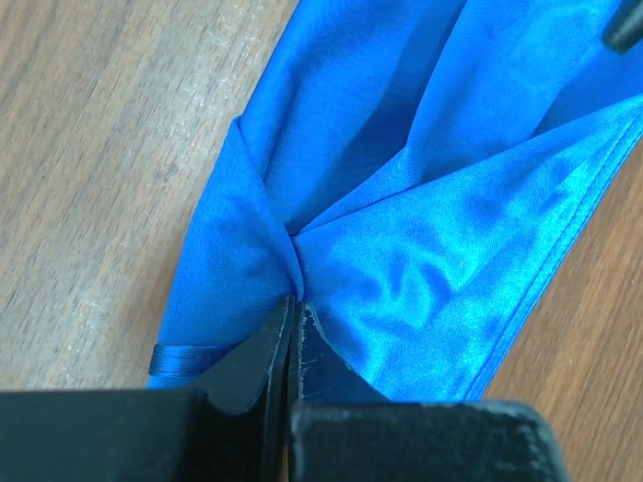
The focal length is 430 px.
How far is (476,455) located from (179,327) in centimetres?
12.1

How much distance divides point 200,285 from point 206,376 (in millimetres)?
59

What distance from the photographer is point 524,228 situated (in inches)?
6.58

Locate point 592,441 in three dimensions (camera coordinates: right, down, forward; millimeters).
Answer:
(124, 92, 194)

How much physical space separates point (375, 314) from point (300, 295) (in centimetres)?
2.8

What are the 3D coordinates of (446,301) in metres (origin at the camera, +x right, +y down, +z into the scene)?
(0.047, 0.023, 0.161)

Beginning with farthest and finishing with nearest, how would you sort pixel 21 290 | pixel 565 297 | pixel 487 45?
pixel 565 297 > pixel 487 45 > pixel 21 290

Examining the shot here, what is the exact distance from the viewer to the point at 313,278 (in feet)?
0.483

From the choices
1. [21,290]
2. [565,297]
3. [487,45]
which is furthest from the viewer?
[565,297]

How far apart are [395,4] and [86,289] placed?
5.82 inches

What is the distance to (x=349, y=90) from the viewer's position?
154 millimetres

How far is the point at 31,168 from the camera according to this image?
0.135 meters

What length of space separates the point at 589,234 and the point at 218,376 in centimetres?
17.6

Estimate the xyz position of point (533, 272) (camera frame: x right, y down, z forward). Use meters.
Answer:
(0.087, 0.013, 0.175)

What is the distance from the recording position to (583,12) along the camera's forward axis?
16.9cm

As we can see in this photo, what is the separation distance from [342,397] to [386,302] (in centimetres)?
8.2

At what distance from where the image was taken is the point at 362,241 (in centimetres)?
14.8

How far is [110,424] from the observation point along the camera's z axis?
32mm

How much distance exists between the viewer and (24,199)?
13.5cm

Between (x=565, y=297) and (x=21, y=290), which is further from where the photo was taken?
(x=565, y=297)

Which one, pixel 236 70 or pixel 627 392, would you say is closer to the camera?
pixel 236 70

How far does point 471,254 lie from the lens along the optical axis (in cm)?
15.8
